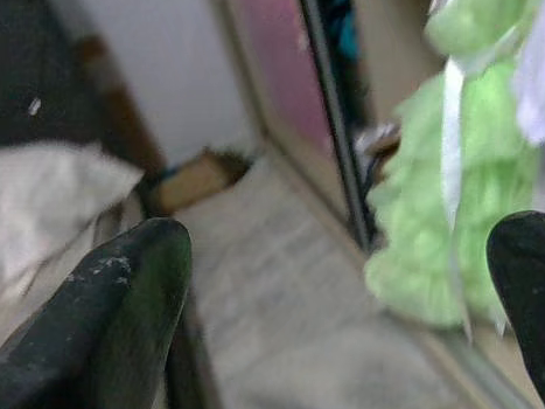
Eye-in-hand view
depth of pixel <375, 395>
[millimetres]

863 mm

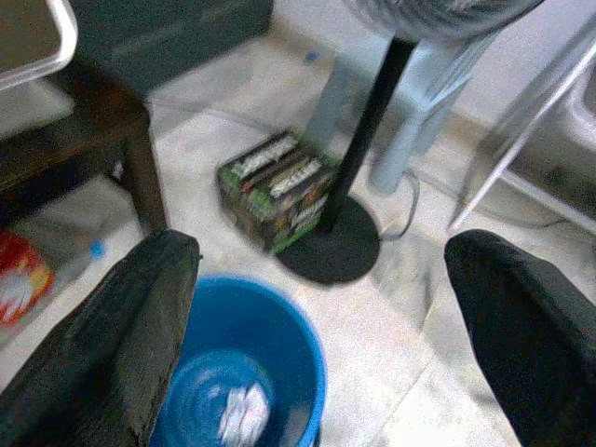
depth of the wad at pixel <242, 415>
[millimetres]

641 mm

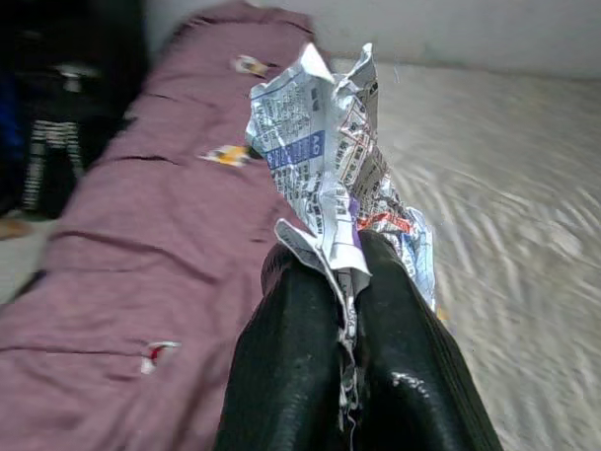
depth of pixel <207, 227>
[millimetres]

606 mm

